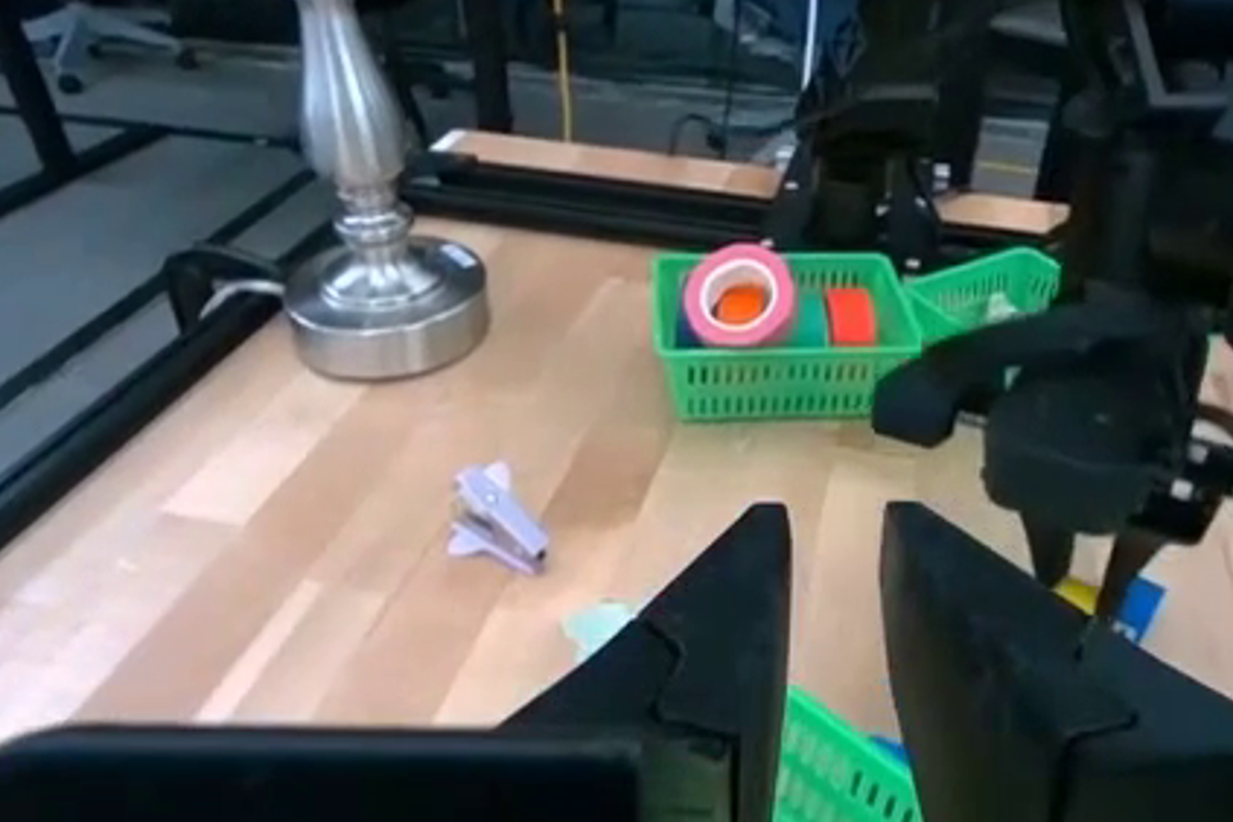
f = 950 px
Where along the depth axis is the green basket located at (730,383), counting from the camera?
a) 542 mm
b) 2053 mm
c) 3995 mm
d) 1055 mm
a
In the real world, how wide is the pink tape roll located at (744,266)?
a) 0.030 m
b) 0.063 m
b
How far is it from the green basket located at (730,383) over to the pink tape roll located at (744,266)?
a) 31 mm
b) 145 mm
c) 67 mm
c
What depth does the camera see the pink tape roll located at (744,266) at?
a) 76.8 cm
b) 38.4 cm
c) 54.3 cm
c
